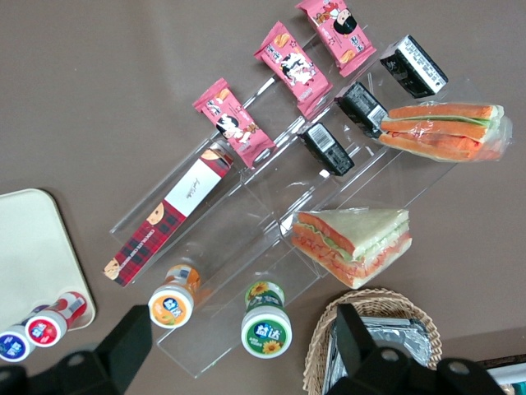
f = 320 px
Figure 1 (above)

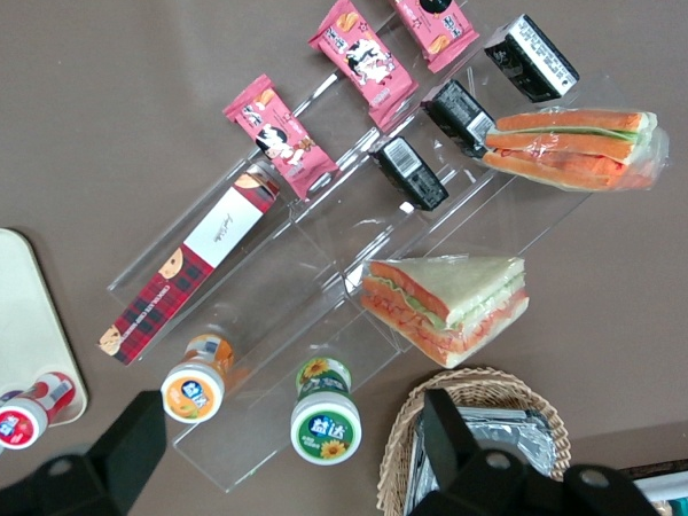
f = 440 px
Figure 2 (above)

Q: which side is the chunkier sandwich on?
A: right
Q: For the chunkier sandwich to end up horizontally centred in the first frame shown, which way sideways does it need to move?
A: left
